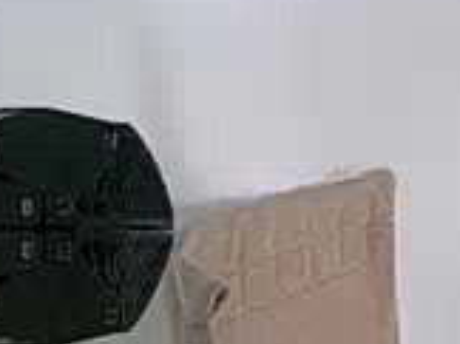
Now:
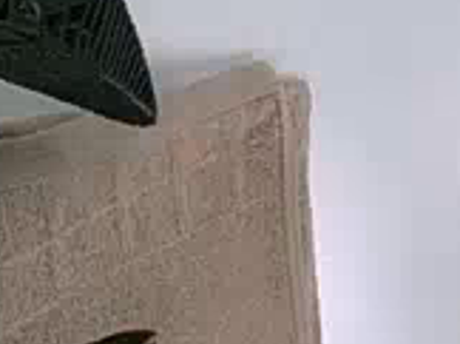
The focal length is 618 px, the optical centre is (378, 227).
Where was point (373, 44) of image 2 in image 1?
[422, 164]
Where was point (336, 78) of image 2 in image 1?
[401, 189]
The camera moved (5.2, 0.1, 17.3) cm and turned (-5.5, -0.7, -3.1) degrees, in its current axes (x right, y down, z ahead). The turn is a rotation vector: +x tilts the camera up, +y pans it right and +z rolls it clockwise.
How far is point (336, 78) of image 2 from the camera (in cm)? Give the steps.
Same point in image 1: (401, 189)
Lens distortion: small
Corrected for the turn = (401, 189) rotated by (5.5, 0.7, 3.1) degrees = (413, 130)
Parallax in x = 413 − 336 = 77 px
Pixels from centre = 413 − 378 = 35 px
Depth = (focal length × move right − pixels from centre × move ahead) ÷ parallax = (618 × 5.2 − 35 × 17.3) ÷ 77 = (3213.6 − 605.5) ÷ 77 = 2608.1 ÷ 77 = 33.9 cm
